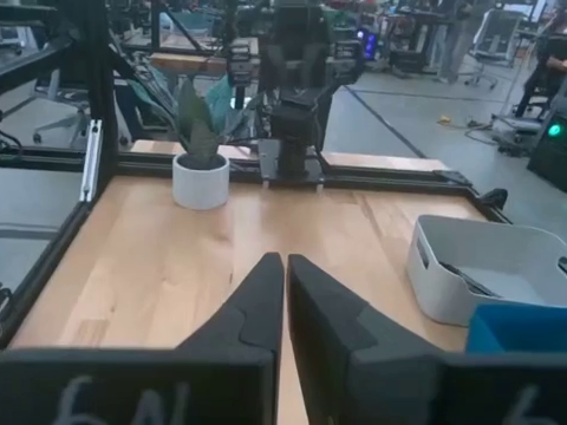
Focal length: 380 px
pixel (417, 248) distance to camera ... 21.4 inches
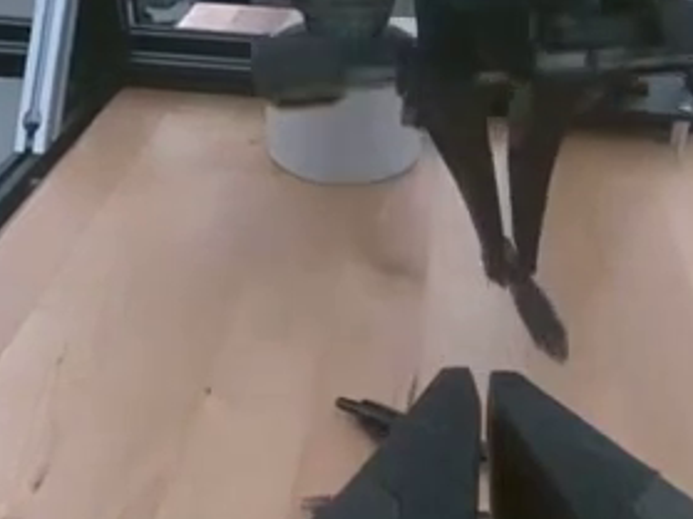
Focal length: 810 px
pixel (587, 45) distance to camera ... 11.1 inches
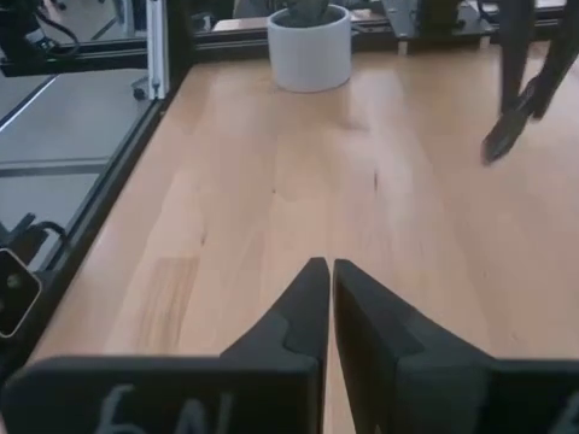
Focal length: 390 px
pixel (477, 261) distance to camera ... 10.5 inches
